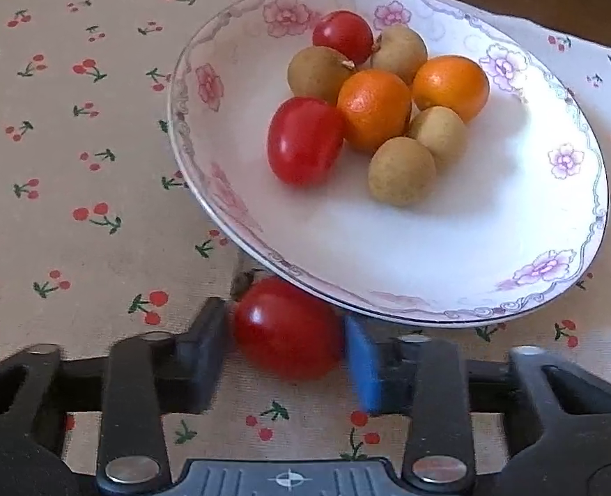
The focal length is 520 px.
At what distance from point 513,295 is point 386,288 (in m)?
0.045

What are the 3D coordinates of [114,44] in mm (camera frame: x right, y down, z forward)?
(-98, -103, 241)

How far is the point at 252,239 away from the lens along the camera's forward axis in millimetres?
156

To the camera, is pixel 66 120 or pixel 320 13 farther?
pixel 320 13

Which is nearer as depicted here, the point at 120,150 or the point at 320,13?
the point at 120,150

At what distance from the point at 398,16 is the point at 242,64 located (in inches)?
3.67

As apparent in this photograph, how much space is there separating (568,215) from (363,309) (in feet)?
0.375

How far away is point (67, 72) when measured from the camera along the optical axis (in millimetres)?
224

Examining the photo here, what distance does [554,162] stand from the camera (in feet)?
0.722

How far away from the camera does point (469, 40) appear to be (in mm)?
249

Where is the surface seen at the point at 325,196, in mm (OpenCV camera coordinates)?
(8, -20, 204)

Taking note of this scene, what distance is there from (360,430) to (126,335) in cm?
8.4

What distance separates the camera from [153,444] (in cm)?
7.0

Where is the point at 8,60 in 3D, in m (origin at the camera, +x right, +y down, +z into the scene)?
(-0.151, -0.092, 0.221)

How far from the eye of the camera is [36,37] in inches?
9.18

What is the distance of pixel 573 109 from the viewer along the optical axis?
22.0 cm

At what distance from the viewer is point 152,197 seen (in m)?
0.198

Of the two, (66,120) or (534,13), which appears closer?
(66,120)

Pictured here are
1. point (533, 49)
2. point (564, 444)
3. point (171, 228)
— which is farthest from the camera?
point (533, 49)

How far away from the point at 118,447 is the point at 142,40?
0.757ft

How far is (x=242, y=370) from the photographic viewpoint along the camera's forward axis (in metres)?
0.170

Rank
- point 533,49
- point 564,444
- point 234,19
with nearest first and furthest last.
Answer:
1. point 564,444
2. point 234,19
3. point 533,49

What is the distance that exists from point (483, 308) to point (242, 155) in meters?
0.108
